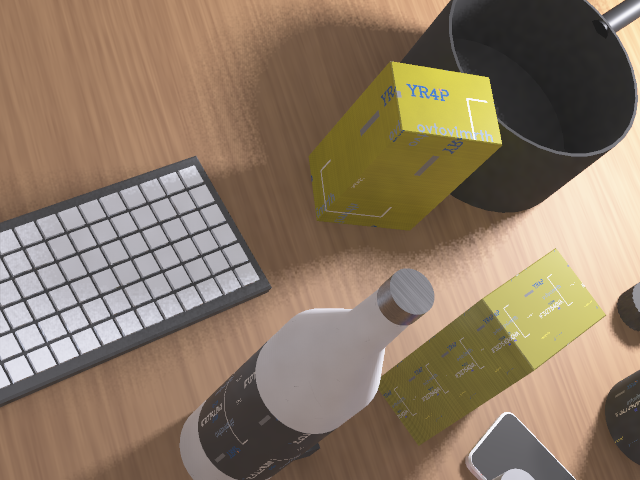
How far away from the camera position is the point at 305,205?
1181 millimetres

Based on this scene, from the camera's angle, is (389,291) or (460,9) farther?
(460,9)

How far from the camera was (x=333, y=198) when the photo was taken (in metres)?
1.152

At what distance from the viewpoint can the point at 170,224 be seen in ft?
3.588

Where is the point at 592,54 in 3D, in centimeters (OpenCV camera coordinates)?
(26.1, -17.8, 130.5)

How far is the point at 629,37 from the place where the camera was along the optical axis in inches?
57.72

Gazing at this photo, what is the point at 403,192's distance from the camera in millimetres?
1148

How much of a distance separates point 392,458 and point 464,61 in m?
0.429

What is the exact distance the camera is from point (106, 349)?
3.362ft

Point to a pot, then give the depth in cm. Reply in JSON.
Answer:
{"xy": [538, 89], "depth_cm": 136.4}

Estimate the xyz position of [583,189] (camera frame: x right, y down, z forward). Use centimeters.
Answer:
(25.8, -5.0, 133.5)

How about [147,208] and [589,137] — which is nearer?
[147,208]

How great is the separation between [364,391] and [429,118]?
0.279 meters

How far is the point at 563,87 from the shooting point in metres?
1.345

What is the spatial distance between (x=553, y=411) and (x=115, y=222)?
42.1 cm

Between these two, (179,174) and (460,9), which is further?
(460,9)

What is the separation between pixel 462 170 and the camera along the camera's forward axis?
3.688ft

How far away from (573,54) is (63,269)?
22.19 inches
